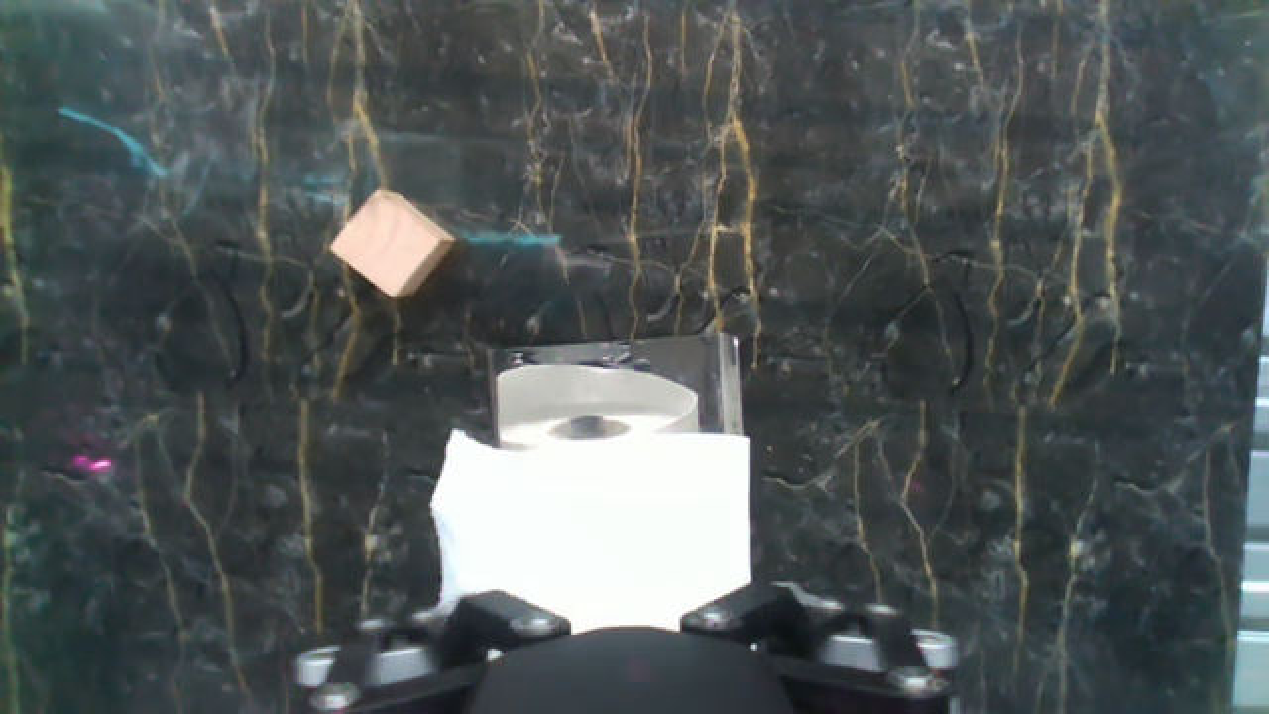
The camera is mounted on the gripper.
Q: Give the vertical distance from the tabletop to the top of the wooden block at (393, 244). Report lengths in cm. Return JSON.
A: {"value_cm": 3.0}
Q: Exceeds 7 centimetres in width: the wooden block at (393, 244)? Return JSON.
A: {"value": false}
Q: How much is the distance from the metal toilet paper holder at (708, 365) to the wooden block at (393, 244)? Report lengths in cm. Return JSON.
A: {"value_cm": 12.9}
